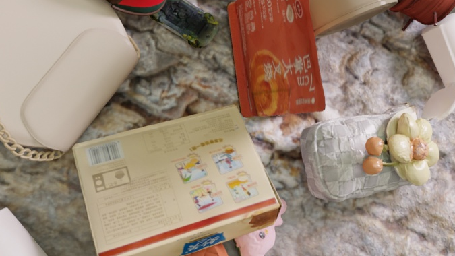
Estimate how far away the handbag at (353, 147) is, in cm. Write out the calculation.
Endpoints: (305, 172), (438, 145)
Actual size ≈ 17.7 cm
Size in pixels = sqrt((438 - 305)^2 + (172 - 145)^2) = 136 px
Focal length ≈ 620 px
Distance = focal length * actual size / size in pixels = 620 * 17.7 / 136 = 80.7 cm
